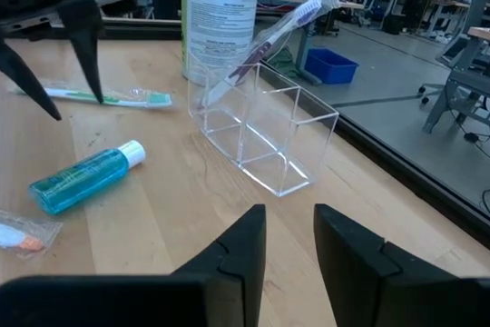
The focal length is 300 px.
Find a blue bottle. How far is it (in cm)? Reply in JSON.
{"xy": [58, 191], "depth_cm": 21.8}
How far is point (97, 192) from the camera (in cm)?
24.8
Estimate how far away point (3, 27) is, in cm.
22.8
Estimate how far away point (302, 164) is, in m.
0.328
